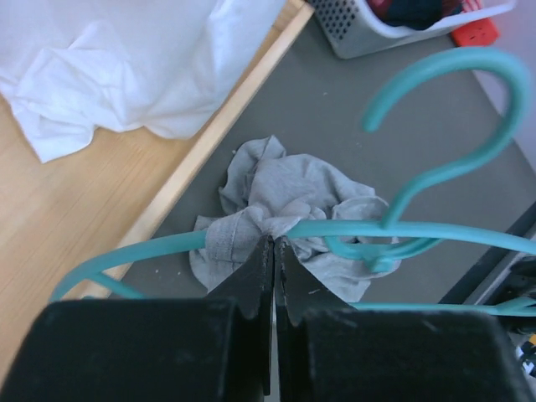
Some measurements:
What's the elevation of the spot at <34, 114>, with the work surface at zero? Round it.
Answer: 0.02 metres
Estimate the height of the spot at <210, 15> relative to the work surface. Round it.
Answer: 0.19 metres
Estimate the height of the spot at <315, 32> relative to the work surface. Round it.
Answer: 0.00 metres
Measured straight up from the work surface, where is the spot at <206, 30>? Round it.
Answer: 0.18 metres
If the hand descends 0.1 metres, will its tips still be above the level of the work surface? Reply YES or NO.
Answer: YES
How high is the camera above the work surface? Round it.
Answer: 0.34 metres
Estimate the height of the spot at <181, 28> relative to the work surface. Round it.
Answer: 0.17 metres
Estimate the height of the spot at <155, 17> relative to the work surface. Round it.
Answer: 0.16 metres
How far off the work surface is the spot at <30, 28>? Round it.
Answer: 0.06 metres
